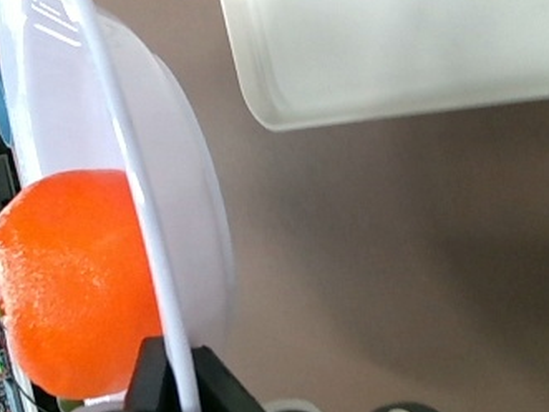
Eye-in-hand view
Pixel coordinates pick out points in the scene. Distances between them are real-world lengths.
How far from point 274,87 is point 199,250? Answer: 24.9 cm
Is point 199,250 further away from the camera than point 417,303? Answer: no
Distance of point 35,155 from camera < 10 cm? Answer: no
